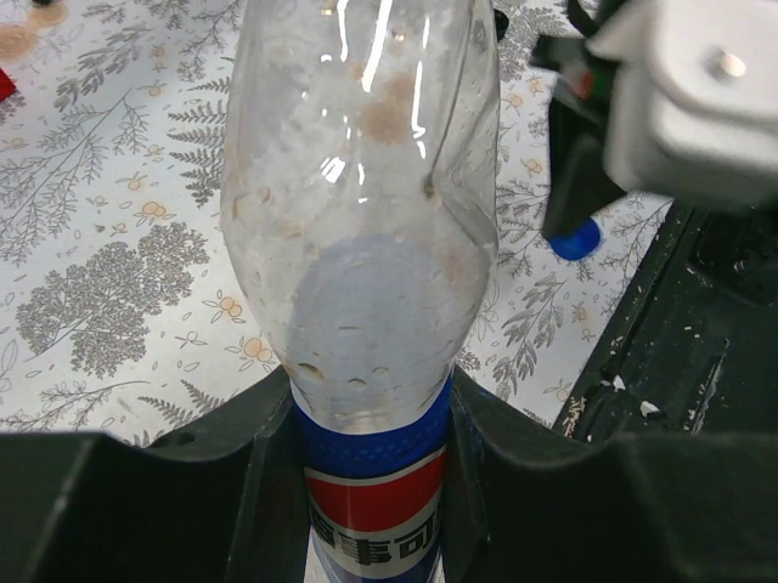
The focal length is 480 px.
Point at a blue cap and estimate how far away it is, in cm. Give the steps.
Location: (581, 243)
Edges: (557, 254), (599, 230)
Apparent size = √((599 - 557)² + (254 - 230)²) = 48 px
Actual size ≈ 2.8 cm
Depth = focal length · actual size / apparent size = 480 · 2.8 / 48 = 28.0 cm
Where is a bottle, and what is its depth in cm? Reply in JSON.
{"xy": [360, 142], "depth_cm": 6.7}
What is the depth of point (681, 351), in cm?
35.6
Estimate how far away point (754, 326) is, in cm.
36.7
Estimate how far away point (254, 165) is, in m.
0.073
